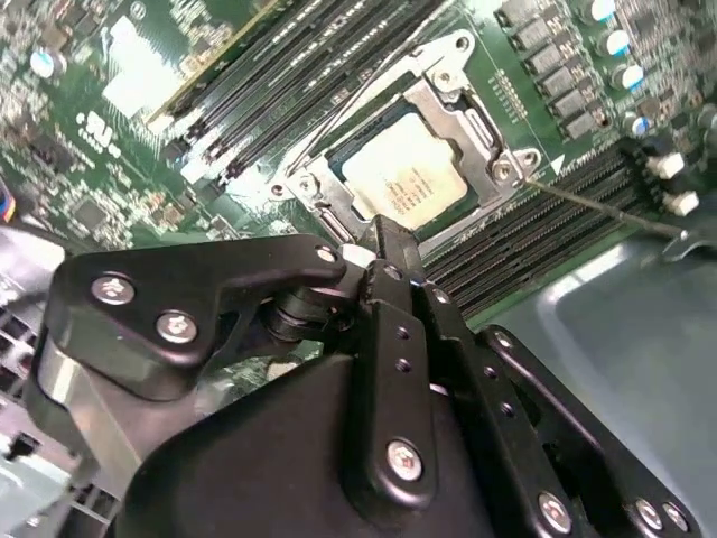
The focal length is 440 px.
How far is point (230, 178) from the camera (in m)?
0.189
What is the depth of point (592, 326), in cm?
19.5
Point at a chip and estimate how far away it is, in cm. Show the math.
Pixel: (91, 215)
Edge pixels: (79, 204), (99, 224)
Apparent span = √((99 - 79)² + (224 - 204)²) = 28 px
Real span ≈ 1.2 cm
Depth = focal length × real span / apparent span = 440 × 1.2 / 28 = 18.9 cm
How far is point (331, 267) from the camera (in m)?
0.113
